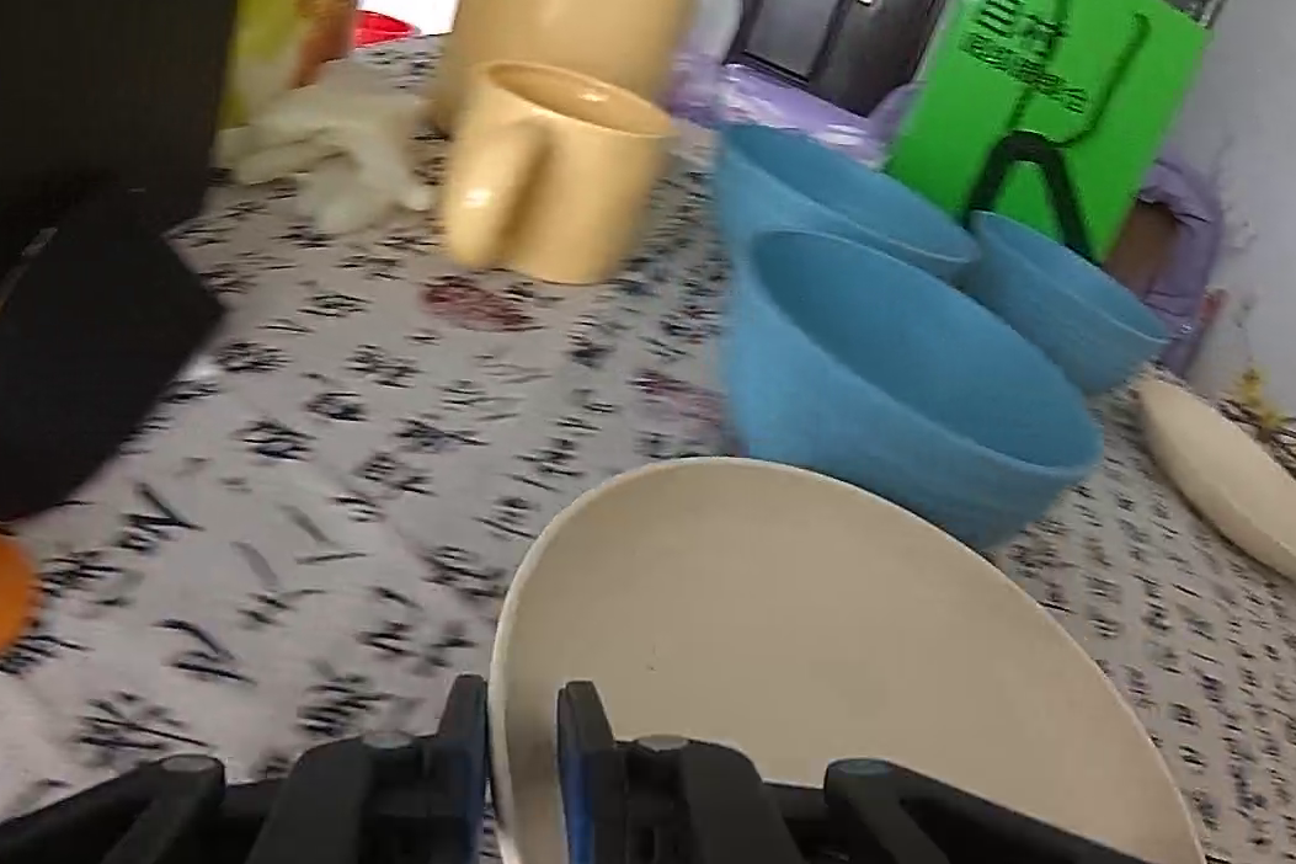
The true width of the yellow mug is 8.8cm.
